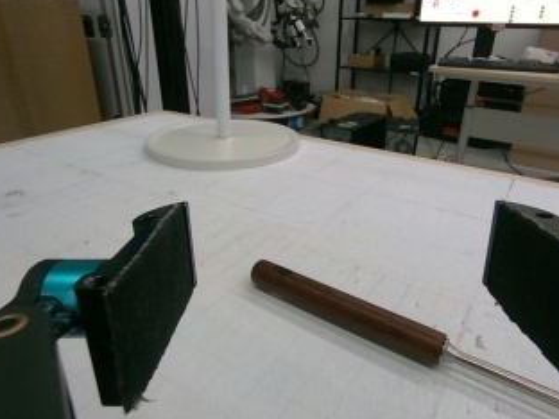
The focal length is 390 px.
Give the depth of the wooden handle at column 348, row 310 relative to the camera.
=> About 22 centimetres
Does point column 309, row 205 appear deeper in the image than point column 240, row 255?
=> Yes
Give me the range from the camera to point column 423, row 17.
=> About 163 centimetres
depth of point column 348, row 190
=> About 41 centimetres
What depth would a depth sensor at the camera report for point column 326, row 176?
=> About 44 centimetres
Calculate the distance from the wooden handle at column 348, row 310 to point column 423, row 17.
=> About 177 centimetres
